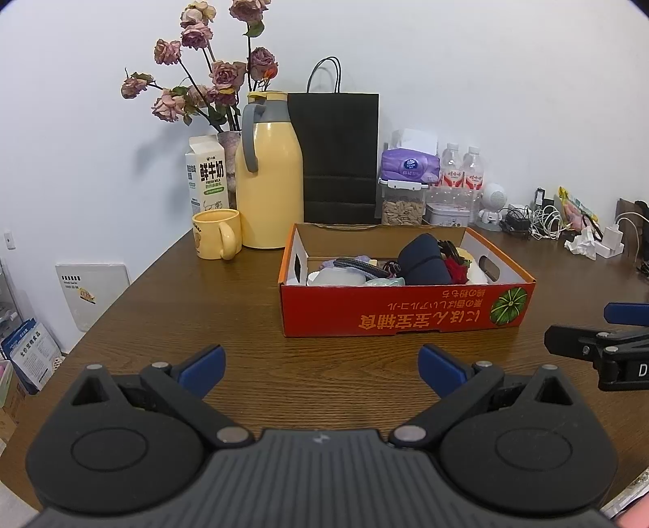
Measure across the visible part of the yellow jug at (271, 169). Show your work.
Actual size ≈ 13.2 cm
Opposite edges: (235, 170), (303, 169)
Size in pixels = √((303 - 235)² + (170 - 169)²) = 68 px
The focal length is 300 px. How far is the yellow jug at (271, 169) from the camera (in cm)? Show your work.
Distance = focal length · actual size / size in pixels = 300 · 13.2 / 68 = 58.2 cm
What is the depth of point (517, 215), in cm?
74.5
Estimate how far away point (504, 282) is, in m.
0.392
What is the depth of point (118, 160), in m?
0.749
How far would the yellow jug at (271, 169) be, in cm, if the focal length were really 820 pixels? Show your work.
Distance = focal length · actual size / size in pixels = 820 · 13.2 / 68 = 159.2 cm
